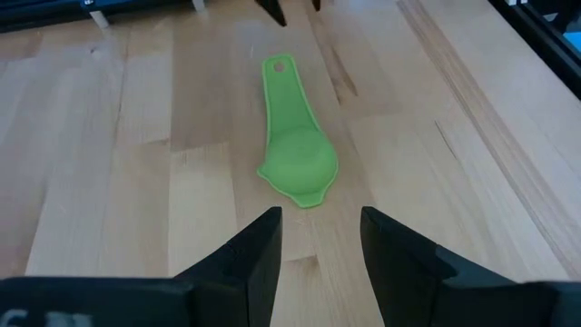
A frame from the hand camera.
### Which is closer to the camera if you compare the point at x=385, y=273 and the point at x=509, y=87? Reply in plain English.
The point at x=385, y=273 is the nearer one.

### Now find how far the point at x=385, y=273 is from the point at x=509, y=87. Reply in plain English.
About 9.8 in apart.

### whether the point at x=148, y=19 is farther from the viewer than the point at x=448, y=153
Yes

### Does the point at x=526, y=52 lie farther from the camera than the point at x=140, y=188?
Yes

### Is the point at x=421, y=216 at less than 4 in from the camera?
No

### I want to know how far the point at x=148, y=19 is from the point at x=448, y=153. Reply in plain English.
That's roughly 13.3 in.

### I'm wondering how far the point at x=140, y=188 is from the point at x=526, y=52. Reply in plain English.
approx 14.0 in

